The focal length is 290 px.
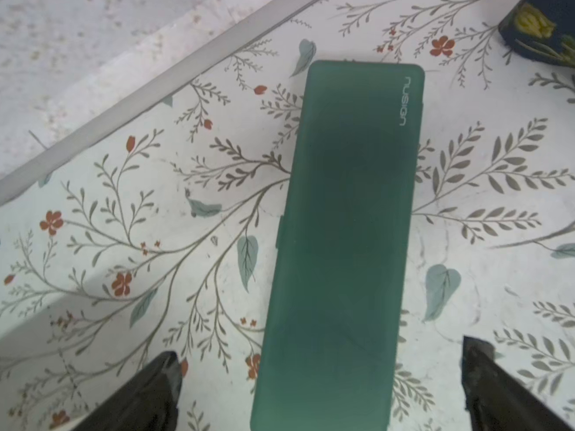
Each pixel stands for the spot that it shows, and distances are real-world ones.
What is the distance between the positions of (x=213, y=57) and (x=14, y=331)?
23.5 centimetres

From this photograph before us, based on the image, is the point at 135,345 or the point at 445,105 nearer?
the point at 445,105

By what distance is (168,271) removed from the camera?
21.0cm

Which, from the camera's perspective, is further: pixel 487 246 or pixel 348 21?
pixel 348 21

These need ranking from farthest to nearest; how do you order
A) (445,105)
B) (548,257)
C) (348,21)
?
(348,21) > (445,105) > (548,257)

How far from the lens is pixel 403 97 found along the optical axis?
15.4cm

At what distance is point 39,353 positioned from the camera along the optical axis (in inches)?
8.96

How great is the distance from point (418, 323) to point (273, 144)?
139 mm

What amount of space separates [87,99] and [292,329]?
24.2 cm

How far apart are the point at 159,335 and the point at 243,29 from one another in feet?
0.713

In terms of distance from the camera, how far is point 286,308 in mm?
161

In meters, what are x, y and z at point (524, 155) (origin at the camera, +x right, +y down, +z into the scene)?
(0.140, -0.033, 0.156)

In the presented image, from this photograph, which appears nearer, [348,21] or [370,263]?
[370,263]

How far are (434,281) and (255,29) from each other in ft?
0.694

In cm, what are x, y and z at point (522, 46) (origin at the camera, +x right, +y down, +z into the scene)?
(13.9, -9.3, 15.3)

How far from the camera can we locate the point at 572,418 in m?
0.137

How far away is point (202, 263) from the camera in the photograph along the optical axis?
8.04 inches

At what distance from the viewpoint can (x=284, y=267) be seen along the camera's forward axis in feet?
0.535

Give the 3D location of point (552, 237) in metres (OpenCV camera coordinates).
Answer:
(0.148, 0.012, 0.148)

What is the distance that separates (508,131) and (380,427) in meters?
0.170

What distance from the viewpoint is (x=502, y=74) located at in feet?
0.538

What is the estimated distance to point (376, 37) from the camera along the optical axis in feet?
0.622

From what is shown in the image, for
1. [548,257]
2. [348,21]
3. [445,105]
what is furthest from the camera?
[348,21]
